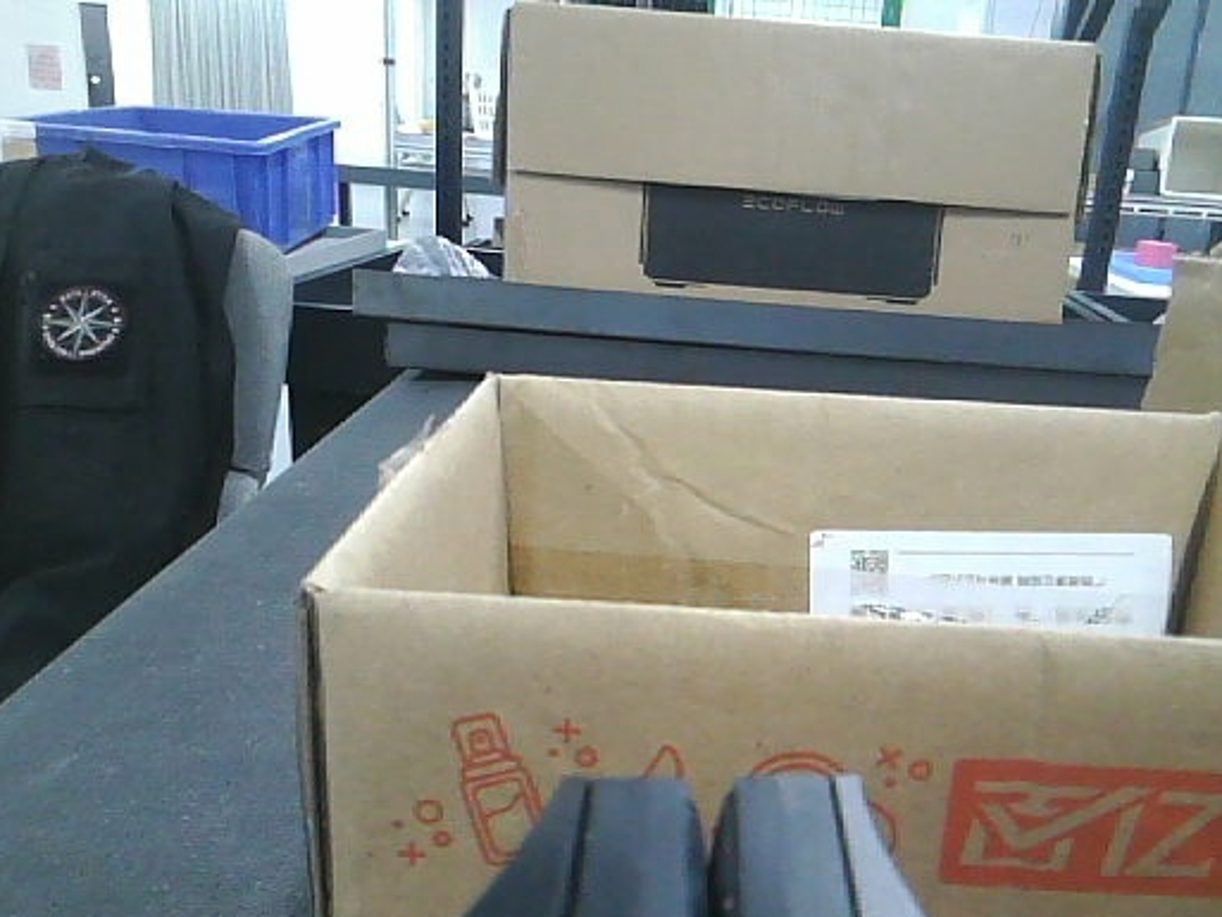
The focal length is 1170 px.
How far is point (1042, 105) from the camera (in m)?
0.946
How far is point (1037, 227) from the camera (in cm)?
98.0
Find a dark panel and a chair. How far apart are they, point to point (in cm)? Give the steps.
Dark panel: at (792, 244), depth ≈ 97.2 cm
Chair: at (82, 382), depth ≈ 104.6 cm
Offset in the image plane ≈ 63.2 cm
Depth offset = 104.6 - 97.2 = 7.4 cm
Total distance = sqrt(offset in the image plane^2 + depth offset^2) = sqrt(63.2^2 + 7.4^2) = 63.6 cm
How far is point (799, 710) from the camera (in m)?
0.203
